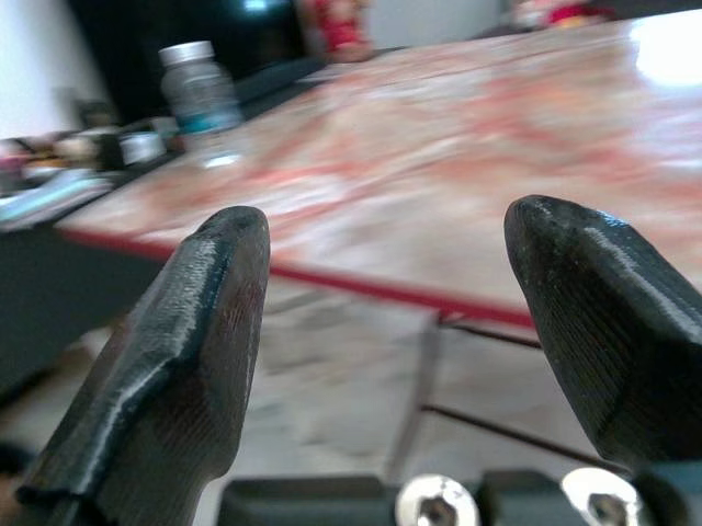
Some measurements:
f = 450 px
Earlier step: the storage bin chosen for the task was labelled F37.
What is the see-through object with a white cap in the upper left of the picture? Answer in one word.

Bottle

From the camera's point of view, is the bottle located at (199,92) more than 0.2 meters away? True or false?

True.

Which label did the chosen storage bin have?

F37

Could you tell me how far apart the bottle located at (199,92) and the point at (22,208) really are? Give it in metres. No need to be exact.

0.67 meters.

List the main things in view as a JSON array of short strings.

["gripper fingers", "screws", "table", "bottle", "floor"]

Measure the straight-line distance from the point at (565,304) to the point at (327,160). Give it in metres. No need to be exact.

0.44 meters.

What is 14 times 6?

84

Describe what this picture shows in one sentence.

Two dark gripper fingers are in front of a blurry table with a red edge and a marbled red and white top, with a clear bottle near its left side and assorted clutter behind.

